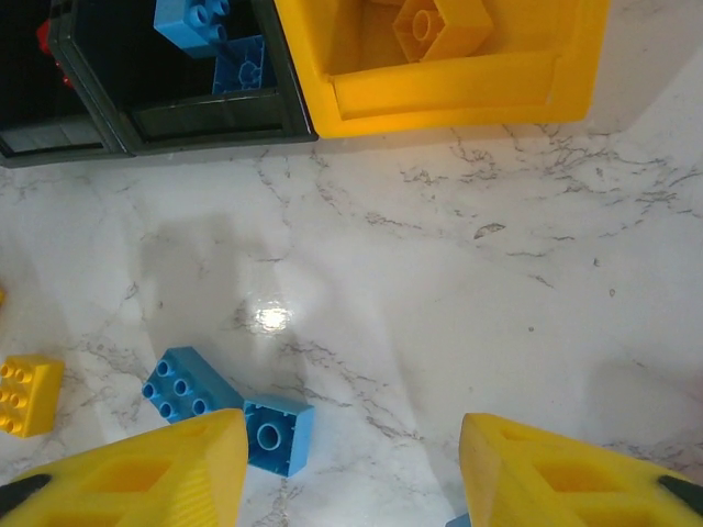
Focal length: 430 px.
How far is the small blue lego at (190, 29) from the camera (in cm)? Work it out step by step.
True size ≈ 3.5 cm
Opposite edges: (155, 29), (224, 29)
Apparent size = 224 − 155 = 69 px
Distance from the camera = focal length × true size / apparent size = 430 × 3.5 / 69 = 21.8 cm
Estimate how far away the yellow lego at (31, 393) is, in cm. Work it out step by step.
True size ≈ 5.2 cm
Opposite edges: (31, 355), (31, 435)
Apparent size = 435 − 355 = 80 px
Distance from the camera = focal length × true size / apparent size = 430 × 5.2 / 80 = 27.9 cm
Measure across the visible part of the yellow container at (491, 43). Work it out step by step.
True size ≈ 12.1 cm
Opposite edges: (296, 68), (597, 68)
Apparent size = 597 − 296 = 301 px
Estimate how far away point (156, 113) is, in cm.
23.3
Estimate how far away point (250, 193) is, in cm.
25.8
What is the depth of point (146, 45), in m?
0.25
